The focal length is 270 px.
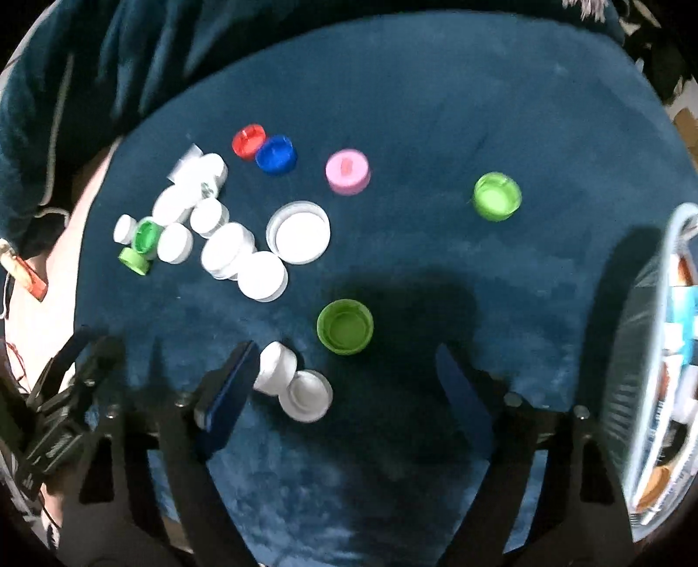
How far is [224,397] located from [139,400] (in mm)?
197

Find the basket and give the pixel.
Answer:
(628, 392)

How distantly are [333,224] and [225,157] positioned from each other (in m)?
0.13

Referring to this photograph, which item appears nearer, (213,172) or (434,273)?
(434,273)

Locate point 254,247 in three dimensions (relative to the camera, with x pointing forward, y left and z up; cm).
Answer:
(17.3, 6.1, 2.1)

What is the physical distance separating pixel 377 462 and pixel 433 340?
0.270 feet

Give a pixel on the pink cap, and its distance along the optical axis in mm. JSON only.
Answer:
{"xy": [347, 170], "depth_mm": 170}

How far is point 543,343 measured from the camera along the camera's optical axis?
13.0 centimetres

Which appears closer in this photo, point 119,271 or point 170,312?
point 170,312

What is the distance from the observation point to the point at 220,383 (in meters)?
0.08

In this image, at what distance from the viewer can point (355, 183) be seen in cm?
16.8

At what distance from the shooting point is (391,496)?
0.12 metres

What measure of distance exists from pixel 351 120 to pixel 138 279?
0.24 m

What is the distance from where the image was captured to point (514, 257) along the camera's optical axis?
14.6 cm

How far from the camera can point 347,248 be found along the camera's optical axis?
6.58 inches

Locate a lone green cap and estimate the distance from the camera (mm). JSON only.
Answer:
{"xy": [497, 196], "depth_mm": 145}

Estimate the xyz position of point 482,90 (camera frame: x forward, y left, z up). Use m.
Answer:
(0.178, -0.127, 0.174)

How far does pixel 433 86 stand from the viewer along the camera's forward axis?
7.35 inches

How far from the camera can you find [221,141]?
21.6 cm

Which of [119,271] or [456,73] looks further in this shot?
[119,271]
